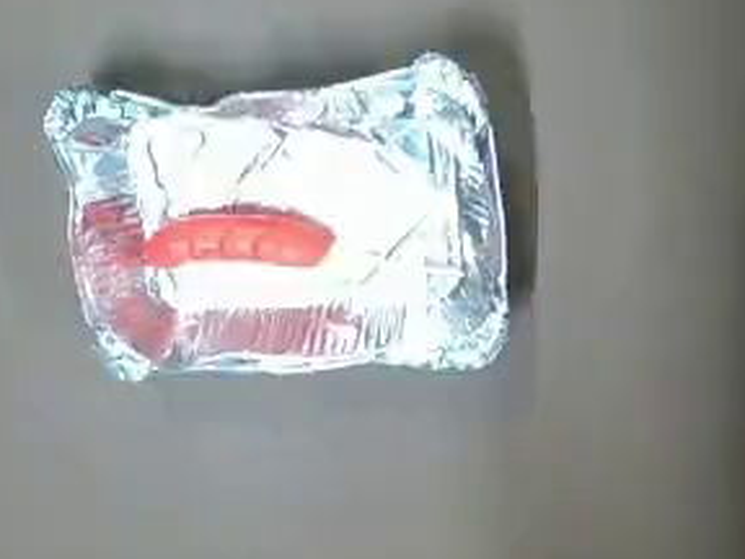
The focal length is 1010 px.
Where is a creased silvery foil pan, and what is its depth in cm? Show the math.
Pixel: (378, 164)
Edges: (71, 247), (499, 207)
Apparent size = sqrt((499 - 71)^2 + (247 - 207)^2) = 430 px
Physical size ≈ 22.1 cm
Depth = focal length * physical size / apparent size = 1010 * 22.1 / 430 = 51.9 cm
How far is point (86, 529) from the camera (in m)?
0.632
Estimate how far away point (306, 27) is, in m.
0.517
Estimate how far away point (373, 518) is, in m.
0.615
